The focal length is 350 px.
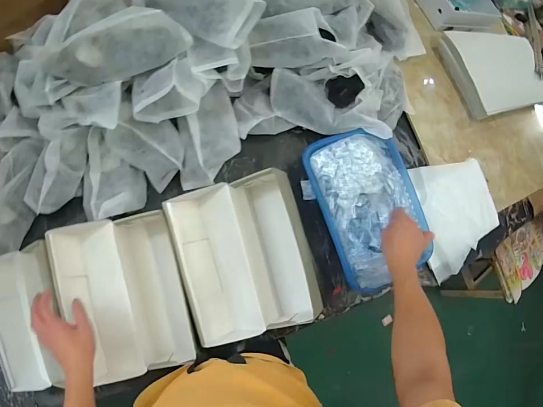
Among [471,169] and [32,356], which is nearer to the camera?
[32,356]

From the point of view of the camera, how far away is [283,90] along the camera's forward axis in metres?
0.762

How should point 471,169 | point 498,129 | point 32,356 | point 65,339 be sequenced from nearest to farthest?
1. point 65,339
2. point 32,356
3. point 471,169
4. point 498,129

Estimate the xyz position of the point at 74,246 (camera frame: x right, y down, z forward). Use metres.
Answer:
(-0.407, 0.081, 0.633)

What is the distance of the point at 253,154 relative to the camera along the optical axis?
81.3 cm

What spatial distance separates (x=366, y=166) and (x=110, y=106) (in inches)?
20.94

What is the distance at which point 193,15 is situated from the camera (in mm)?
608

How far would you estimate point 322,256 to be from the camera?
785 mm

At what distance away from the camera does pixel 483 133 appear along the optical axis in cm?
94.4

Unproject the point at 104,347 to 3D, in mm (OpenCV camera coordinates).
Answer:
(-337, 291, 604)

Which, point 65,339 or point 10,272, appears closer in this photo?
point 65,339

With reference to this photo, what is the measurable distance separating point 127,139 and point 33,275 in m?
0.368

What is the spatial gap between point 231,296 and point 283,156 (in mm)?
341

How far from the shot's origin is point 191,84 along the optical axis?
2.129ft

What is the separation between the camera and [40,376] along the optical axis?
0.592 meters

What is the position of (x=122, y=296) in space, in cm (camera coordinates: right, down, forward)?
(-28.7, 17.7, 61.0)

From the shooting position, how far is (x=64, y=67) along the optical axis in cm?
52.3

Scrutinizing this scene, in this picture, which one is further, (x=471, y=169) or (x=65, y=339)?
(x=471, y=169)

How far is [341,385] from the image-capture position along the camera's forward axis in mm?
1441

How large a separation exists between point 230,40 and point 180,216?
0.374m

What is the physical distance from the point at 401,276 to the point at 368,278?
155mm

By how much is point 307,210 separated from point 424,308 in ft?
1.239

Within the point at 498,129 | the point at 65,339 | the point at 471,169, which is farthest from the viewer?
the point at 498,129
